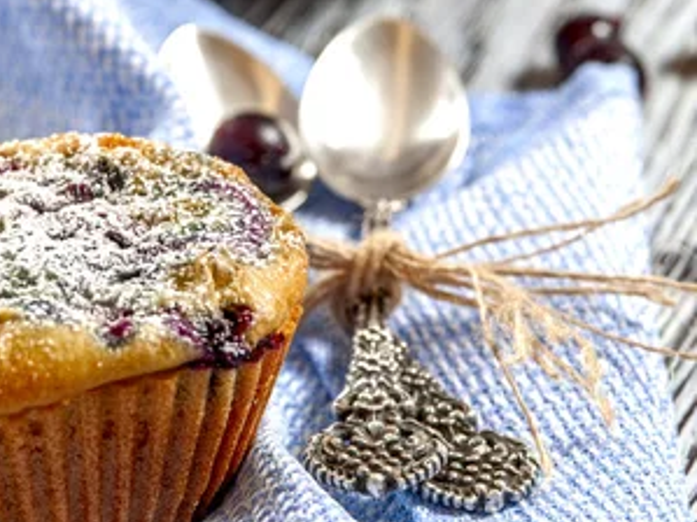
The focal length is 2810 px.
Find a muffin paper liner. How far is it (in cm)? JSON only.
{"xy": [75, 462], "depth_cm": 38.7}
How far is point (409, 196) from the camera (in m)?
0.476
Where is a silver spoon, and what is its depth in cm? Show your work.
Position in the image: (383, 166)
Endpoints: (374, 17), (420, 492)
Span in pixels = sqrt((420 - 374)^2 + (492 - 17)^2) = 477 px
Actual span: about 8.1 cm
Depth = focal length * actual span / span in pixels = 2810 * 8.1 / 477 = 47.7 cm
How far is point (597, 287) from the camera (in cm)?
43.4
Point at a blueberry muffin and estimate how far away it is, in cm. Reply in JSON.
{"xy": [59, 339], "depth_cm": 37.8}
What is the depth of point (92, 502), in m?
0.390
